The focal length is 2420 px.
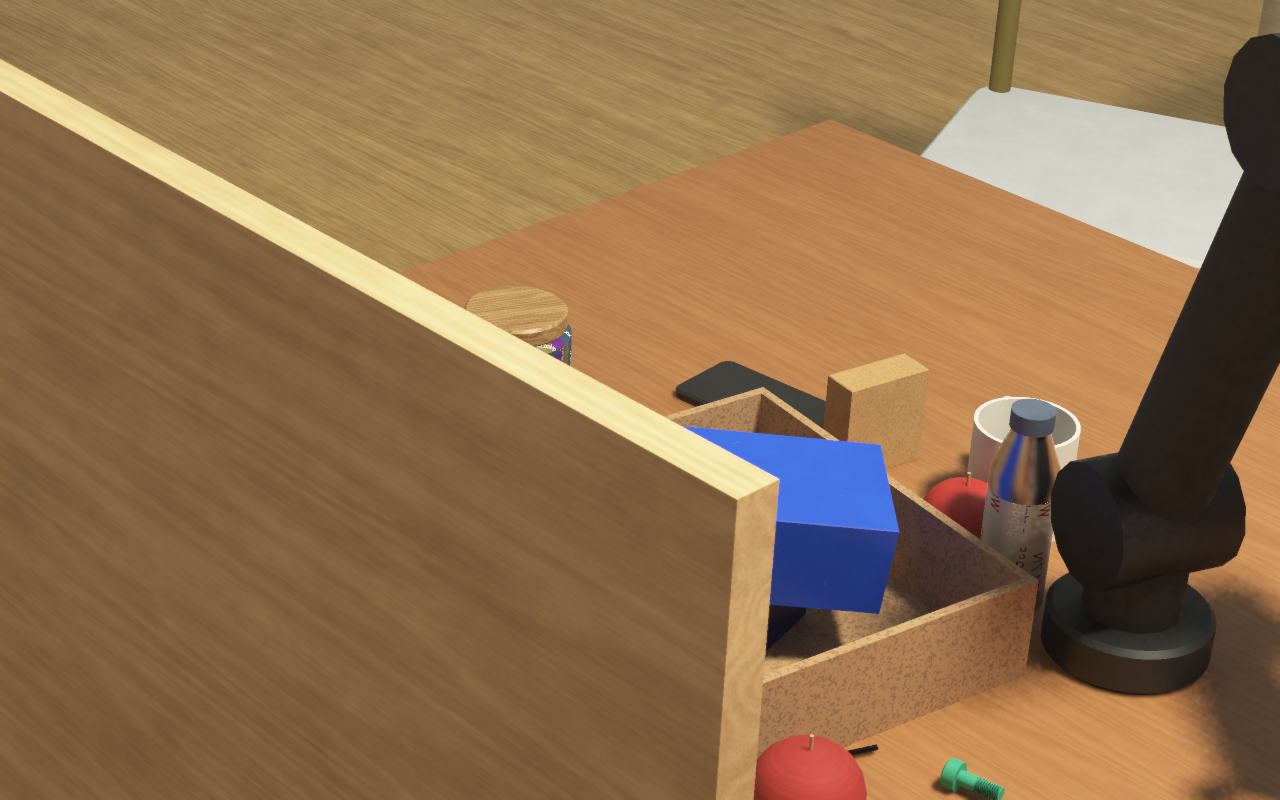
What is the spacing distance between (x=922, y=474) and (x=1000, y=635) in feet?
0.909

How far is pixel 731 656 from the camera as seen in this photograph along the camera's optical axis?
81.5cm

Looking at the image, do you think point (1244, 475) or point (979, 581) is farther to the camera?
point (1244, 475)

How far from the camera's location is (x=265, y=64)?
4.320 metres

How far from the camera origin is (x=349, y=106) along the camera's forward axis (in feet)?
13.666

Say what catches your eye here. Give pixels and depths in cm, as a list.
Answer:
- box (880, 406): 179.9 cm
- bolt (967, 780): 148.2 cm

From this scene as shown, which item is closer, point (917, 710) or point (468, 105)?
point (917, 710)

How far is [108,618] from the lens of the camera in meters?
1.145

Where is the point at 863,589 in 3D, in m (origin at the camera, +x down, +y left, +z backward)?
(0.122, -0.144, -1.563)

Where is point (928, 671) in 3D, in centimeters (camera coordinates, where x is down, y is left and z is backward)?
(17.3, -18.4, -154.3)

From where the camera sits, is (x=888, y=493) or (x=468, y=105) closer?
(x=888, y=493)

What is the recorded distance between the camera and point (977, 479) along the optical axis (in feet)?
5.710

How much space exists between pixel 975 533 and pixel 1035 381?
0.315 m

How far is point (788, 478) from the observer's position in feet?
5.149

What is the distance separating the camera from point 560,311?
181.6cm

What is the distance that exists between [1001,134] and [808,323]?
1.014 meters

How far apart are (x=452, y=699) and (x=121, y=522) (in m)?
0.235

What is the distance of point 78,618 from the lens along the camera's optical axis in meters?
1.169
